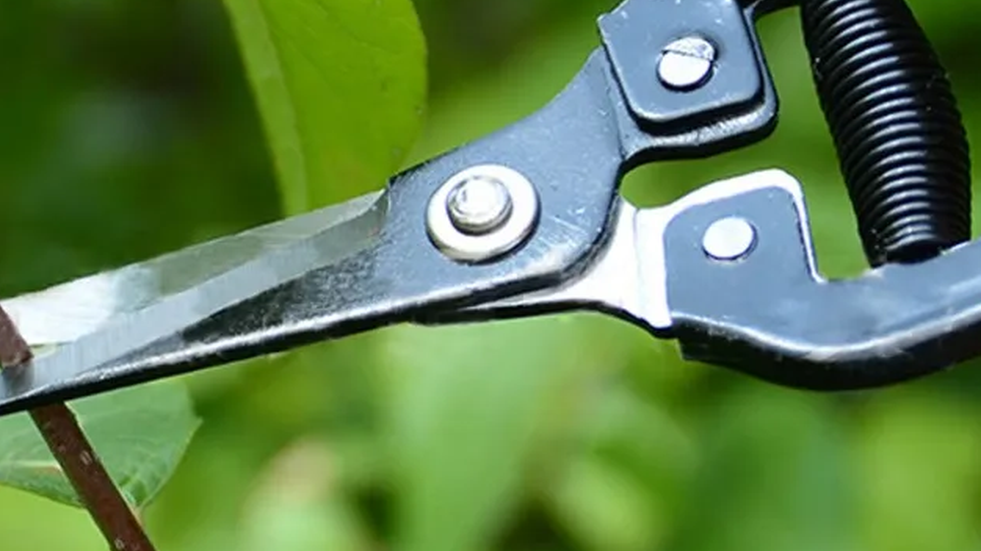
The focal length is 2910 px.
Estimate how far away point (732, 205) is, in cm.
30.1
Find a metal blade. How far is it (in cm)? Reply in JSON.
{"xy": [339, 265], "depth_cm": 30.3}
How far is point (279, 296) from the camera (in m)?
0.299
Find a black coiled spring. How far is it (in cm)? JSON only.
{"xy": [886, 115], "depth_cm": 29.7}
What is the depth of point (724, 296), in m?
0.295
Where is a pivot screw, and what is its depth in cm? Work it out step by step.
Location: (481, 213)
Edges: (427, 232), (536, 194)
Apparent size = √((536 - 427)² + (232 - 194)²) = 115 px
Real size ≈ 1.2 cm
Distance = focal length · real size / apparent size = 2910 · 1.2 / 115 = 30.4 cm
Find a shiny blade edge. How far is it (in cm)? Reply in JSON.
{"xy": [112, 290], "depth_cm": 31.4}
